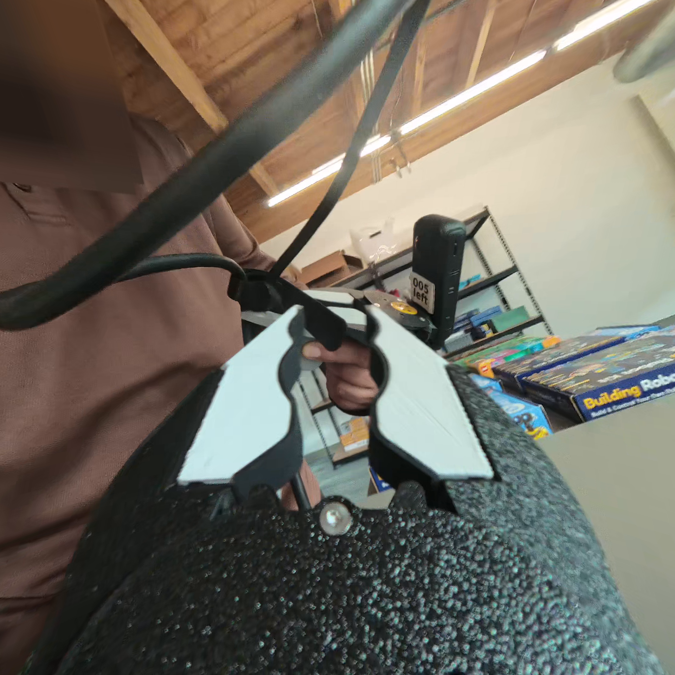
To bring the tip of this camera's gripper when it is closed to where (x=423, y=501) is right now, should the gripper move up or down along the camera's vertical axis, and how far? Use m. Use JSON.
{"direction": "down", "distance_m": 0.048}

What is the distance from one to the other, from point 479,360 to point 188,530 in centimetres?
121.7

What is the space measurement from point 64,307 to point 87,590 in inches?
2.37

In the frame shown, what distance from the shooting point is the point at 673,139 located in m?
2.79

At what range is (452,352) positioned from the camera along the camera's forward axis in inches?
107.06

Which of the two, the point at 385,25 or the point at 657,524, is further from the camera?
the point at 657,524

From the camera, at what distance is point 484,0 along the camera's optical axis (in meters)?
2.32

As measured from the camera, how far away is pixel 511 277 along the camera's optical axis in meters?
3.17

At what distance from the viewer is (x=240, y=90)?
2431mm

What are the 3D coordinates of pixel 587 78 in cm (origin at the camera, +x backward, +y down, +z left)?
(-309.8, -283.2, -274.0)

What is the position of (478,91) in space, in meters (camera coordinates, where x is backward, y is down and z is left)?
(-2.129, -1.846, -1.059)

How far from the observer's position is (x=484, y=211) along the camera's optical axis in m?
2.69

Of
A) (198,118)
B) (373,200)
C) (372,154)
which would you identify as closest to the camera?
(198,118)

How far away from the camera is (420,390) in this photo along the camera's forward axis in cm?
8.6

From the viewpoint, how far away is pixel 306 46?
7.550ft

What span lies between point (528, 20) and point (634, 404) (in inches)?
170.47

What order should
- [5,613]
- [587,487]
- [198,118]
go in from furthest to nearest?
[198,118] → [587,487] → [5,613]

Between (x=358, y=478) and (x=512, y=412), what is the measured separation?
2170 millimetres

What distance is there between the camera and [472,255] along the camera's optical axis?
327.4 cm

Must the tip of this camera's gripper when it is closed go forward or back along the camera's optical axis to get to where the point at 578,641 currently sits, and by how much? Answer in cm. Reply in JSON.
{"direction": "back", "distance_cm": 11.4}

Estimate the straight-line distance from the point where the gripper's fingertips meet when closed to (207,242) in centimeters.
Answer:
24.7

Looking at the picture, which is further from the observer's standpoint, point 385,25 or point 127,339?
point 127,339

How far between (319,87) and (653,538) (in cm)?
38.0

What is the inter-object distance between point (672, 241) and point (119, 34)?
5030 millimetres

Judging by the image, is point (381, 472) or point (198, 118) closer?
point (381, 472)

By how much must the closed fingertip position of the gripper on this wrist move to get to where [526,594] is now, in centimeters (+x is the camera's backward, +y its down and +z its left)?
(11.0, 5.3, -2.9)

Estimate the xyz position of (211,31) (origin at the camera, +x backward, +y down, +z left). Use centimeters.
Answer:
(-198.3, -214.6, 88.5)
